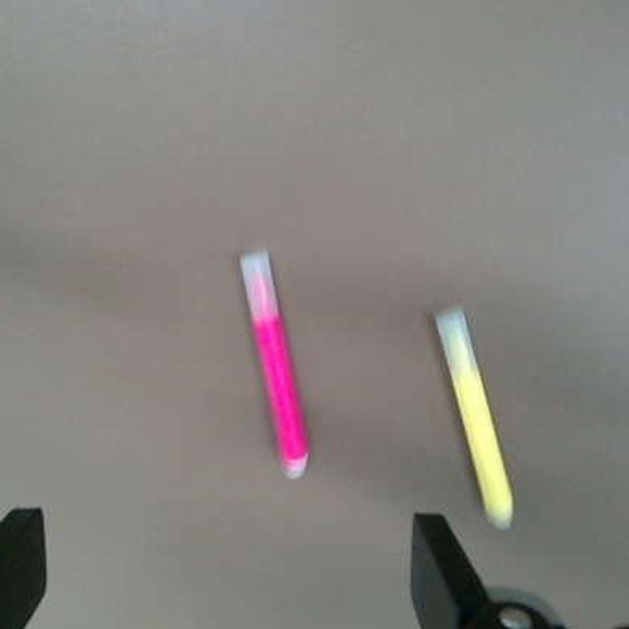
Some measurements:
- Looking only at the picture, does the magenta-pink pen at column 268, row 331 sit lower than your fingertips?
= no
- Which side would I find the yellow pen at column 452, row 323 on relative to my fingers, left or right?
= right
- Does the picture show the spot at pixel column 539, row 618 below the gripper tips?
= yes
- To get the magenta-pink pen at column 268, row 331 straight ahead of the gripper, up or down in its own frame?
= up
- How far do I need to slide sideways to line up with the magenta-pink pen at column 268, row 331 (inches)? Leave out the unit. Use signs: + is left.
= -0.4
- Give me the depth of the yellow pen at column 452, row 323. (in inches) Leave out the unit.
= 13.4
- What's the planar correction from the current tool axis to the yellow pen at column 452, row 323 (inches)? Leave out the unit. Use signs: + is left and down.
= [-4.3, -1.1]
